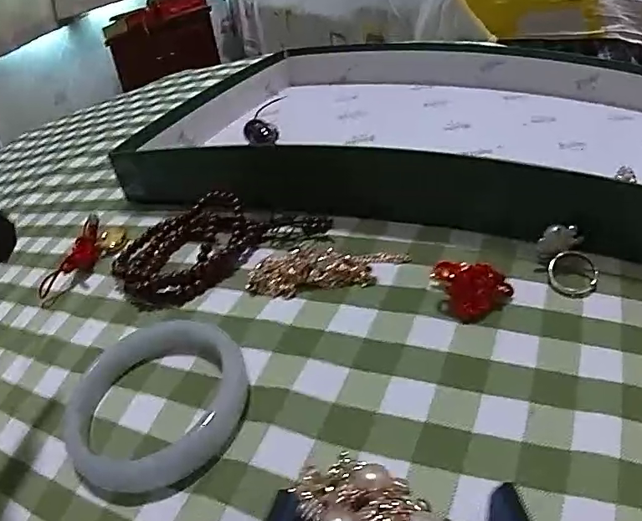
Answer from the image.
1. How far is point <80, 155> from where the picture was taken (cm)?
43.8 cm.
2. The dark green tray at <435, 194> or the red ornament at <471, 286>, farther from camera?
The dark green tray.
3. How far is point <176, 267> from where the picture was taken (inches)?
9.2 in.
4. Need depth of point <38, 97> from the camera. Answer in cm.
225.2 cm.
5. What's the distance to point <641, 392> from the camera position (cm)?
13.1 cm.
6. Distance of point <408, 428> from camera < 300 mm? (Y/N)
Y.
